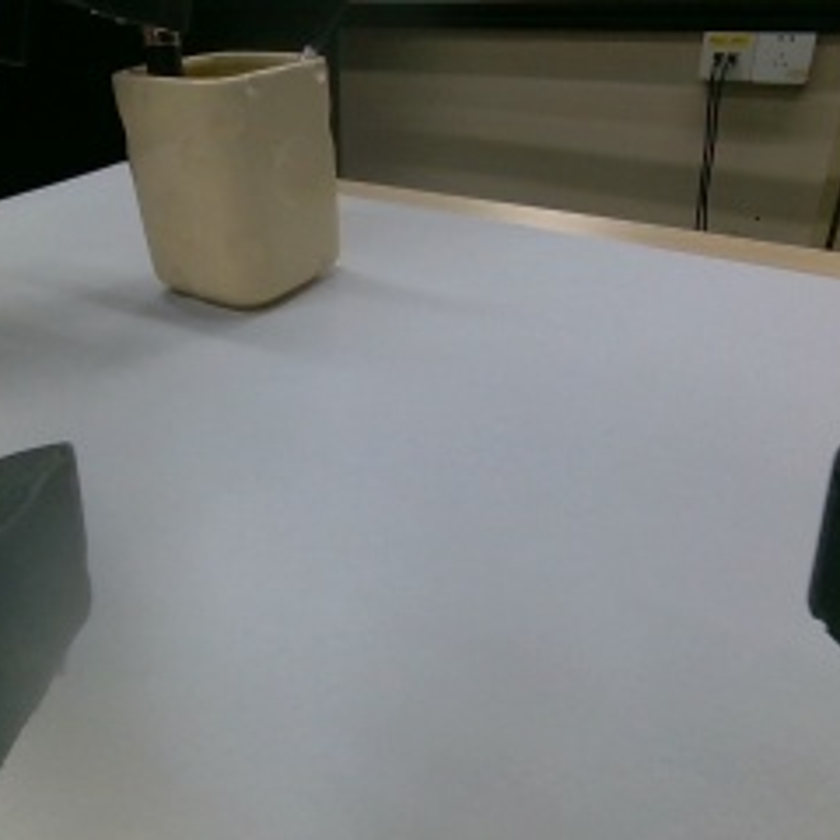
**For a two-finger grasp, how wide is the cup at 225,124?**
10.0 centimeters

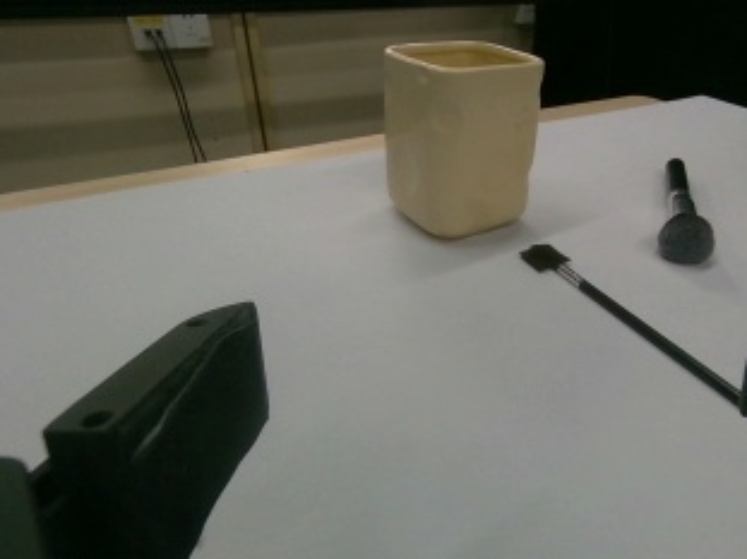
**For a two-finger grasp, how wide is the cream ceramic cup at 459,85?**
9.5 centimeters

